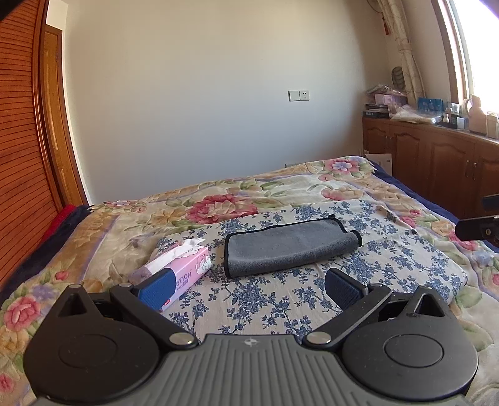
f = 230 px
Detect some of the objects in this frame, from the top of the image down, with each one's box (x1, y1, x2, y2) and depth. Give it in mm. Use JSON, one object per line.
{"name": "clear plastic bag", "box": [366, 84, 407, 96], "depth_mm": 1455}
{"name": "white wall socket", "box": [300, 90, 310, 101], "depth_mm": 1632}
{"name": "cardboard box", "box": [375, 94, 408, 107], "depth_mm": 1398}
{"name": "blue box", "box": [418, 97, 444, 114], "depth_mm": 1188}
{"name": "clear plastic bag", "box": [391, 105, 442, 125], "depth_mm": 1220}
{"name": "wooden door", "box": [363, 118, 389, 153], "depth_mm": 1613}
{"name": "wooden door", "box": [390, 125, 428, 195], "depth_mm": 1322}
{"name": "floral bedspread", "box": [0, 156, 499, 405], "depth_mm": 445}
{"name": "blue floral cloth", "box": [152, 199, 467, 340], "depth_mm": 430}
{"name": "gray towel", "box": [224, 215, 362, 278], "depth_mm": 514}
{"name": "pink tissue box", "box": [162, 247, 211, 311], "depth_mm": 421}

